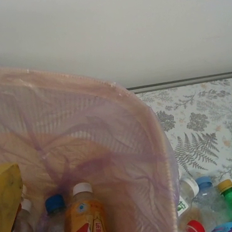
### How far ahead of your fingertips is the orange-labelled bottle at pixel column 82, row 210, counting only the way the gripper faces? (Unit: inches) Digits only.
6.3

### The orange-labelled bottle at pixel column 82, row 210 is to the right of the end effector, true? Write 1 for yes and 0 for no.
0

